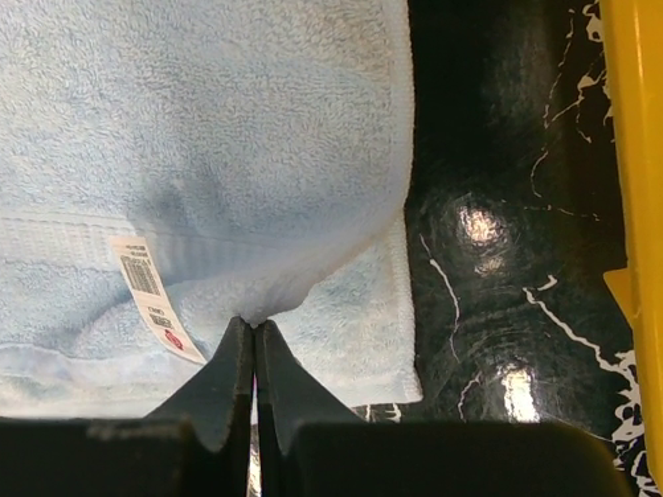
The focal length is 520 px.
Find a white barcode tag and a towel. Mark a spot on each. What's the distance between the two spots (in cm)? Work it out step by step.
White barcode tag: at (142, 278), depth ≈ 19.4 cm
Towel: at (45, 99), depth ≈ 17.8 cm
Difference in the image plane ≈ 6.9 cm
Depth difference = 19.4 − 17.8 = 1.6 cm
Total distance = √(difference in the image plane² + depth difference²) = √(6.9² + 1.6²) = 7.1 cm
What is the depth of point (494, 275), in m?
0.169
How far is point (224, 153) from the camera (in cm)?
17.1
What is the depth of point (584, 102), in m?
0.139
